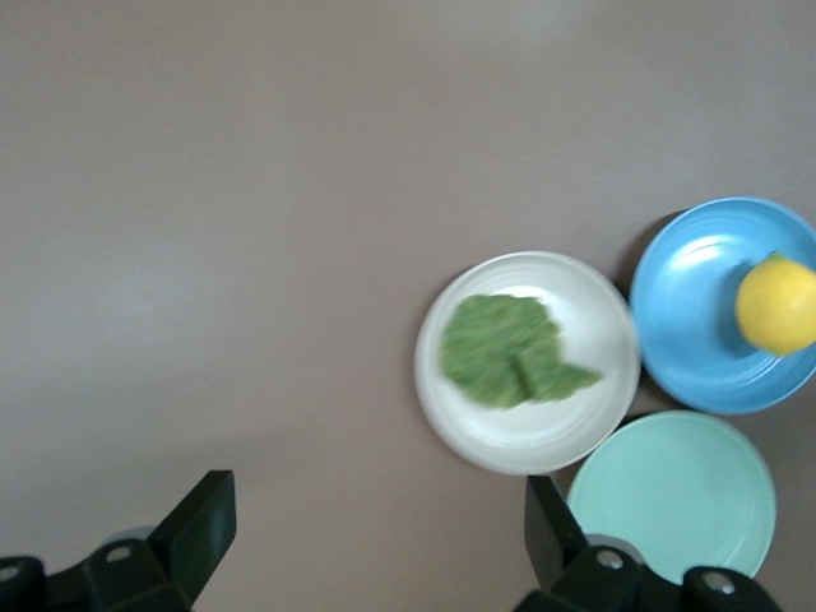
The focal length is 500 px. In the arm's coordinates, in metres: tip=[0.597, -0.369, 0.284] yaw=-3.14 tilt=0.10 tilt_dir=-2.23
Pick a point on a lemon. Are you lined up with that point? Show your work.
Lemon: pixel (778, 292)
Where the gripper would land: (381, 377)
Error right in the picture ≈ 0.336 m
Error up in the picture ≈ 0.070 m
Picture right, in the arm's axes = (cos(yaw), sin(yaw)) = (cos(-3.14), sin(-3.14)) = (-1.000, -0.002)
Picture up, in the arm's axes = (-sin(yaw), cos(yaw)) = (0.002, -1.000)
Move = error right × picture right + error up × picture up = 0.336 × (-1.000, -0.002) + 0.070 × (0.002, -1.000) = (-0.336, -0.071) m
New position = tip + move = (0.597, -0.369) + (-0.336, -0.071) = (0.261, -0.440) m
Length of the move = √((-0.336)² + (-0.071)²) = 0.343 m
Lined up (within 0.02 m)? 0.343 ≥ 0.02, so no
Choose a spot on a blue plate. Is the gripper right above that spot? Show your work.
Blue plate: pixel (690, 273)
Where the gripper would land: (381, 377)
Error right in the picture ≈ 0.293 m
Error up in the picture ≈ 0.091 m
Picture right, in the arm's axes = (cos(yaw), sin(yaw)) = (cos(-3.14), sin(-3.14)) = (-1.000, -0.002)
Picture up, in the arm's axes = (-sin(yaw), cos(yaw)) = (0.002, -1.000)
Move = error right × picture right + error up × picture up = 0.293 × (-1.000, -0.002) + 0.091 × (0.002, -1.000) = (-0.293, -0.092) m
New position = tip + move = (0.597, -0.369) + (-0.293, -0.092) = (0.304, -0.461) m
Length of the move = √((-0.293)² + (-0.092)²) = 0.307 m
Lined up (within 0.02 m)? 0.307 ≥ 0.02, so no
